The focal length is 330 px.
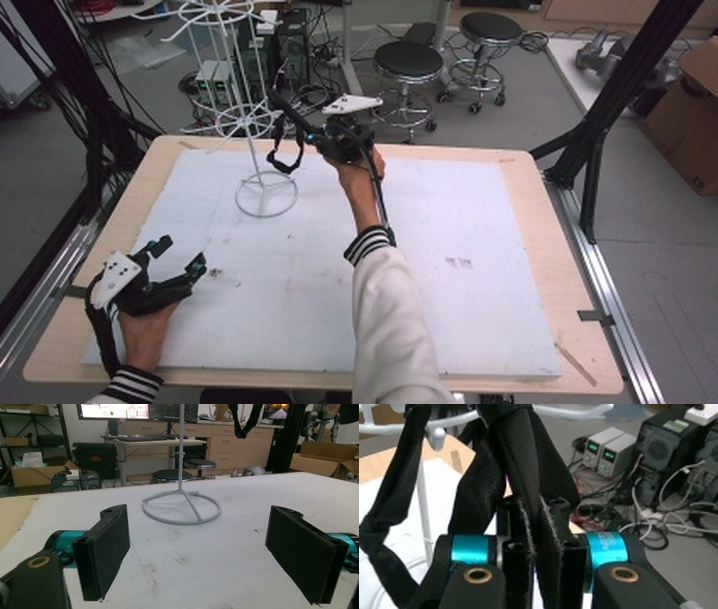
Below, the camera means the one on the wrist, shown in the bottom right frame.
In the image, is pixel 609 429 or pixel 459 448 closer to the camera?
pixel 459 448

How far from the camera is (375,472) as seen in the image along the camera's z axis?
478 millimetres

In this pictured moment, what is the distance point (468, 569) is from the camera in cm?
7.1

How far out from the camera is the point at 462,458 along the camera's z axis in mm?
543

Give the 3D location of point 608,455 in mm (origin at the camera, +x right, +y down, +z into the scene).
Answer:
(325, -240, 1642)

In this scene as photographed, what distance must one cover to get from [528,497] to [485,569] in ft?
0.104

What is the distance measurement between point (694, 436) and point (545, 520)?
1.494m

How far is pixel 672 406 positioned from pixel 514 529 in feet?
5.311

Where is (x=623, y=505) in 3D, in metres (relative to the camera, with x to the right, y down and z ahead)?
(0.372, -0.006, 1.544)

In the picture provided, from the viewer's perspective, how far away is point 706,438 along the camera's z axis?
148.0 centimetres

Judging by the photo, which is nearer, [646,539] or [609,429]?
[646,539]

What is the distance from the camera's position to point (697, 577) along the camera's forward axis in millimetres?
1290

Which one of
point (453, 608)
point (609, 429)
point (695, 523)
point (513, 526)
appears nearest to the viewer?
point (453, 608)

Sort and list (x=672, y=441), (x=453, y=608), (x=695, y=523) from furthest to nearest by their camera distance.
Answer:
(x=695, y=523) > (x=672, y=441) > (x=453, y=608)

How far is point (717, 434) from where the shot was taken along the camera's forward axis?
1.449 m

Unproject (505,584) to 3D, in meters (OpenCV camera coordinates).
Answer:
(-0.007, 0.016, 0.068)

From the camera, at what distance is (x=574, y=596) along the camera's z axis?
86mm

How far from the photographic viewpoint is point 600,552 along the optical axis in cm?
8.6

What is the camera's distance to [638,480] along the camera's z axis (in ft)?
4.924

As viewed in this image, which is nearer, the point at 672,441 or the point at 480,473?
the point at 480,473

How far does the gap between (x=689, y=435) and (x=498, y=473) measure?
1.441 meters

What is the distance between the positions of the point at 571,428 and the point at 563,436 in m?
0.149

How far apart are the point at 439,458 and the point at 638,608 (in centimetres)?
47.9
